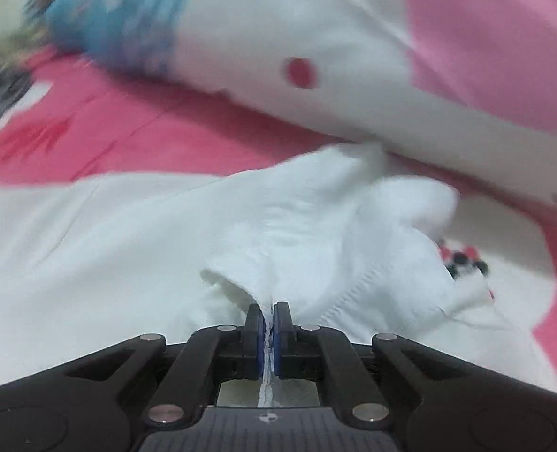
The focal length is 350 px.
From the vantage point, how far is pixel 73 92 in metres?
0.37

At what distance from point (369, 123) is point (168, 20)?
0.527 feet

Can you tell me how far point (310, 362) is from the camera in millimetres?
89

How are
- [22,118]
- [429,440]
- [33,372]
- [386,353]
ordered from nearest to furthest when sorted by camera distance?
[429,440], [386,353], [33,372], [22,118]

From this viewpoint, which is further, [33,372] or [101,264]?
[101,264]

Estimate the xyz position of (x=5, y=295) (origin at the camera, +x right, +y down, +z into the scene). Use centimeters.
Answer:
(-15.5, 3.9, 15.3)

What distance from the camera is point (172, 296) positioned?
0.497 ft

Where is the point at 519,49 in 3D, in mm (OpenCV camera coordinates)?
(94, -69, 100)

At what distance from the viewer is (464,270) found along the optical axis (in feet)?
0.47

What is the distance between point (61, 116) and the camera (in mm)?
325

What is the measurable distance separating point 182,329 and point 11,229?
0.16 m

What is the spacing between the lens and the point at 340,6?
0.460 ft

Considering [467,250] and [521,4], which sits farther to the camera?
[467,250]

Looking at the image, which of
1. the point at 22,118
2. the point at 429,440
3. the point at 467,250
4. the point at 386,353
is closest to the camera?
the point at 429,440

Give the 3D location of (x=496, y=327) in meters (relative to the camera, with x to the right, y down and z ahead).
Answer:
(0.086, 0.040, 0.115)

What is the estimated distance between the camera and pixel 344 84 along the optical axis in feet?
0.52

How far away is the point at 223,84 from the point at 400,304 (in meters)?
0.18

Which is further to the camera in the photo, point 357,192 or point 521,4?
point 357,192

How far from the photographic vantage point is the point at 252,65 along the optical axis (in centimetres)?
18.8

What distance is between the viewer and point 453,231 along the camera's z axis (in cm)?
17.4

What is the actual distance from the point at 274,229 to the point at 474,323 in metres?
0.10

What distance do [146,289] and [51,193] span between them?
122 millimetres

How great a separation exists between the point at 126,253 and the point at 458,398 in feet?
0.54
